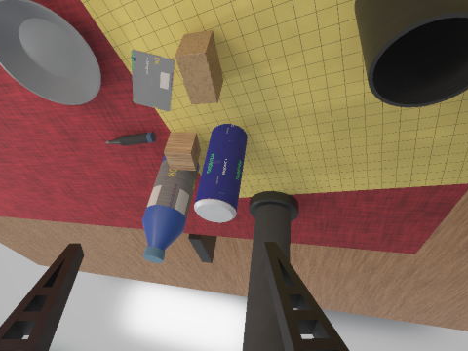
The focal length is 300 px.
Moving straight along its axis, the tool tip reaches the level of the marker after 342 mm.
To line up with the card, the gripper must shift left.
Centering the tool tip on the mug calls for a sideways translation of 203 mm right.
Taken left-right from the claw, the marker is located 84 mm left.
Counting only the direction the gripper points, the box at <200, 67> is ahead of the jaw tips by 233 mm.
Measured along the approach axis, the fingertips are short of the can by 220 mm.
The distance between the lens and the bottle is 437 mm.
